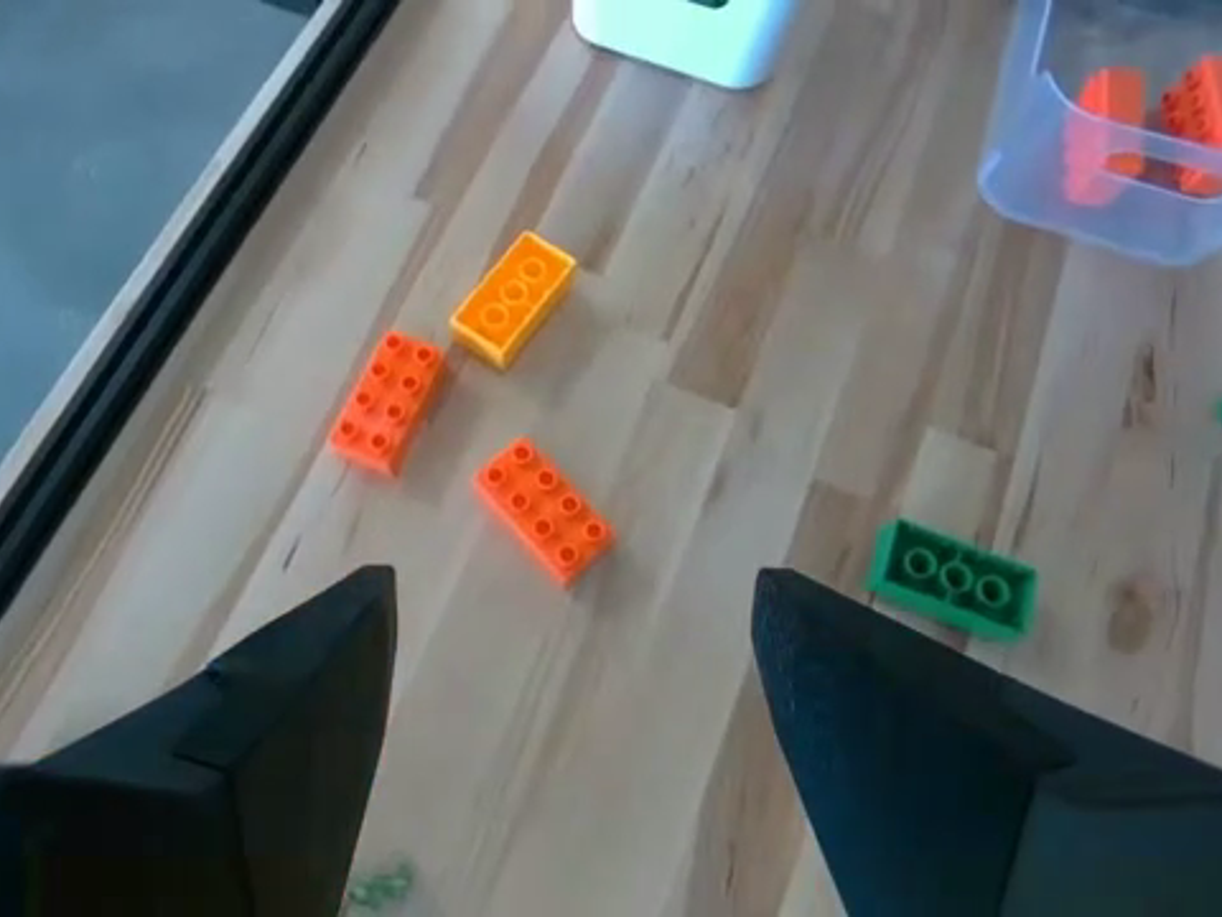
2.8 in wide hole, the orange brick located at x=528, y=495 pass or not
[a] No
[b] Yes
=> b
Could you estimate how far the orange brick located at x=528, y=495 is from the camera?
[a] 15 in
[b] 32 in
[c] 10 in
[d] 22 in
=> a
What depth would a depth sensor at the camera report for the red-orange block located at x=1111, y=92?
[a] 4 in
[b] 16 in
[c] 2 in
[d] 8 in
=> b
